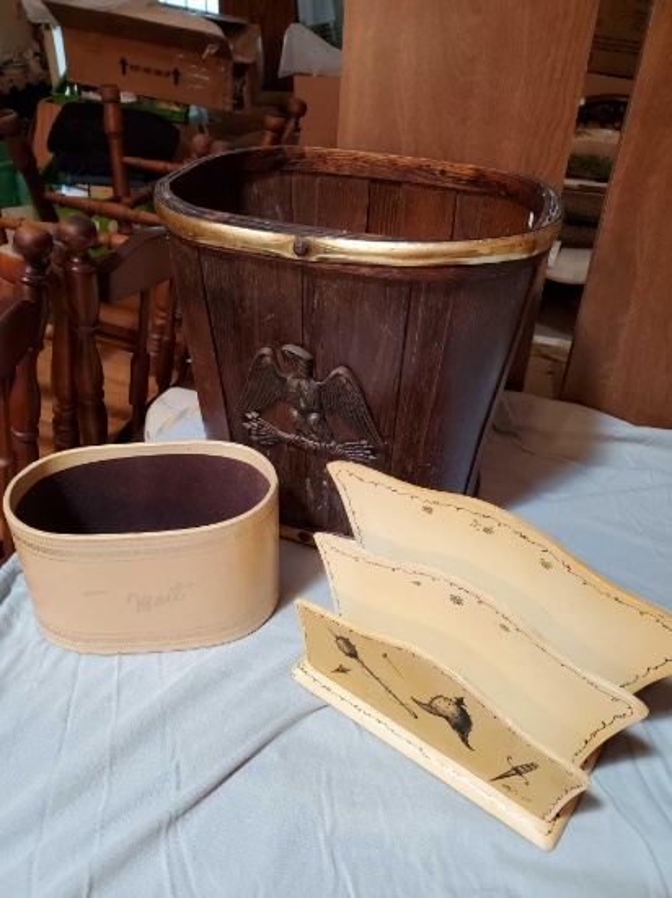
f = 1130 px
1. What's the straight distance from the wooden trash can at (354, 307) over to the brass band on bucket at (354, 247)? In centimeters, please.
~5.8 centimeters
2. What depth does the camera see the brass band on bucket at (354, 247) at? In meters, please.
0.841 meters from the camera.
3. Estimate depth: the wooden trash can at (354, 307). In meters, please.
0.883 meters or so.
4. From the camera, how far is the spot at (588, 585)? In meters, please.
The camera is 0.746 meters from the spot at (588, 585).
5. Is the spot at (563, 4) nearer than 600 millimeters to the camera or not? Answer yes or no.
No.
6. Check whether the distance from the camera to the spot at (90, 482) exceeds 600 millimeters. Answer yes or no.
Yes.
